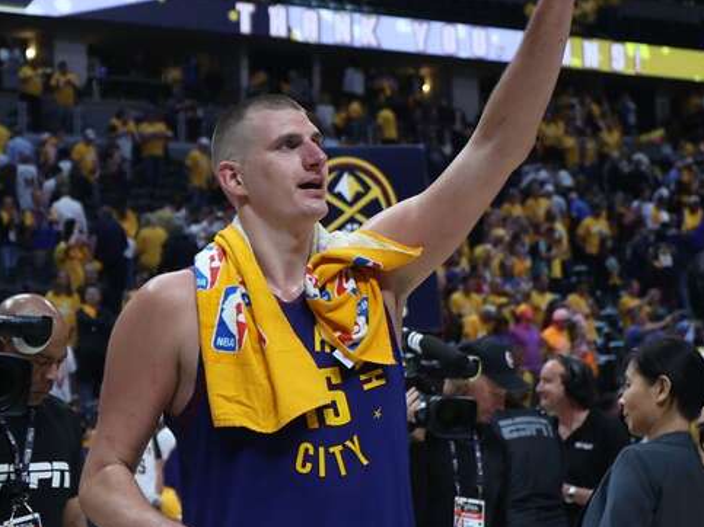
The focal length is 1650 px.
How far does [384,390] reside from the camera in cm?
308

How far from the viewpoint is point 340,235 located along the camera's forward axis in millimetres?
3253

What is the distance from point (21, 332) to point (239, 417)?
204 centimetres

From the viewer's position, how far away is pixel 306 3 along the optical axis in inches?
1191

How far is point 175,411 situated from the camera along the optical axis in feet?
10.0

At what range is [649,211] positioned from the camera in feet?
86.5

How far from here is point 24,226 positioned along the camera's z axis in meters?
18.3

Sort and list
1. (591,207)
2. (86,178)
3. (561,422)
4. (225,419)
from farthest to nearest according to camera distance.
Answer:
(591,207)
(86,178)
(561,422)
(225,419)

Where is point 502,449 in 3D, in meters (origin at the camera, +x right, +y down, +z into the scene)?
(0.66, 0.81, 7.22)

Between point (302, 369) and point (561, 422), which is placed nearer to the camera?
point (302, 369)

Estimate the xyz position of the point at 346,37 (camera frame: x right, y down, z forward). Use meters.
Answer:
(-0.11, -4.13, 30.09)

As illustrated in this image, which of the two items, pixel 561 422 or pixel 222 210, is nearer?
pixel 561 422

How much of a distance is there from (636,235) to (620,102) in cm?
1140

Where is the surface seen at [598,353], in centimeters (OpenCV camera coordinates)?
(290, 106, 1949)

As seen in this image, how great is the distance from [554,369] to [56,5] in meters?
19.6

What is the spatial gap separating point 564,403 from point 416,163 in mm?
1550

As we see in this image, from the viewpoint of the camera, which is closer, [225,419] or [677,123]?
[225,419]

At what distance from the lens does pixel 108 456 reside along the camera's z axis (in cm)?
299

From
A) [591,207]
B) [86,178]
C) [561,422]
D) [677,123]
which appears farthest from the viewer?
[677,123]

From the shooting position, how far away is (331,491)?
117 inches

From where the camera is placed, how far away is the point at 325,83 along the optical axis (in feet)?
116

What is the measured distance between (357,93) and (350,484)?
28.1 meters

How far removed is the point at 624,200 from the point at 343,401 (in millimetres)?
25337
